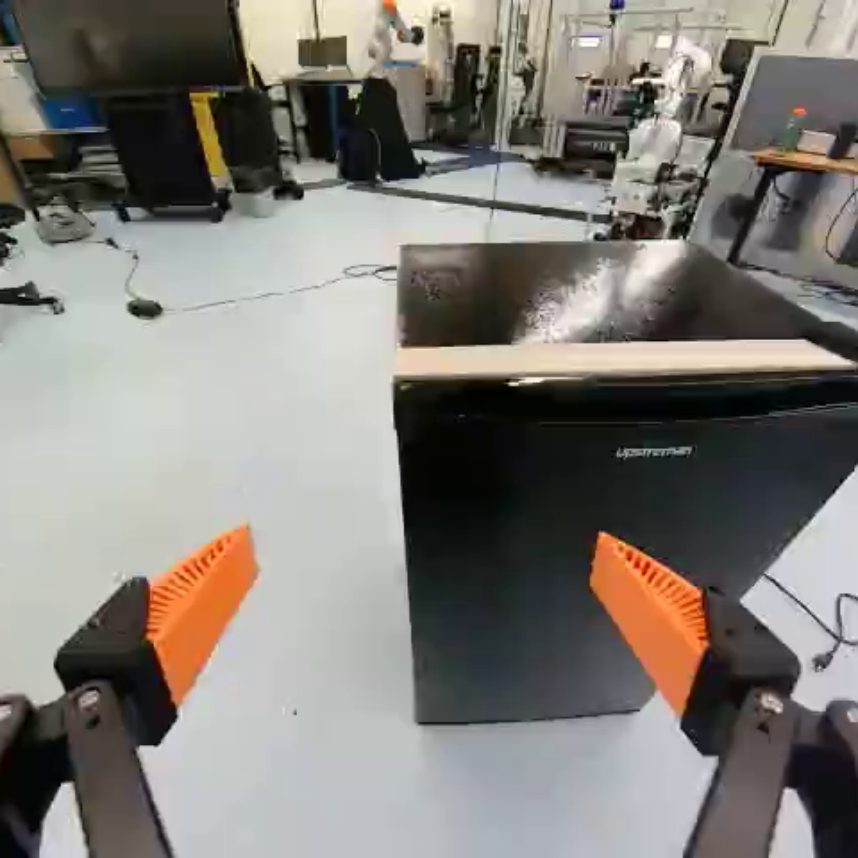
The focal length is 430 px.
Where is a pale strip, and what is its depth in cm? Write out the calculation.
Location: (628, 360)
Opposite edges: (393, 364), (838, 355)
Span in the image = sqrt((838 - 393)^2 + (364 - 355)^2) = 445 px
Real span ≈ 41.6 cm
Depth = focal length * real span / span in the image = 430 * 41.6 / 445 = 40.2 cm
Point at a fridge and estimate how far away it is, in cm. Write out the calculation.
Location: (556, 537)
Opposite edges: (401, 486), (853, 468)
Span in the image = sqrt((853 - 401)^2 + (486 - 468)^2) = 452 px
Real span ≈ 44.6 cm
Depth = focal length * real span / span in the image = 430 * 44.6 / 452 = 42.4 cm
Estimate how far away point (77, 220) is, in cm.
346.2
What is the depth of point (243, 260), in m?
3.024
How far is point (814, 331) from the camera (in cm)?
43.6
